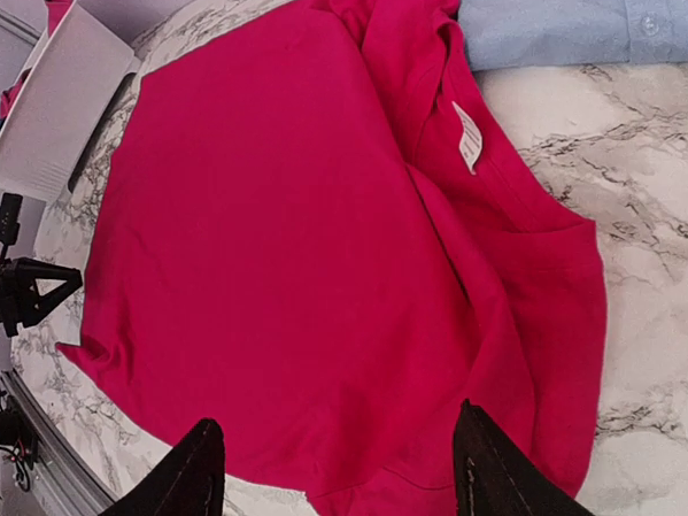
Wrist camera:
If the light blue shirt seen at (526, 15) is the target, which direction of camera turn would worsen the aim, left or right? left
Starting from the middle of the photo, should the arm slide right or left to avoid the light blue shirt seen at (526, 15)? left
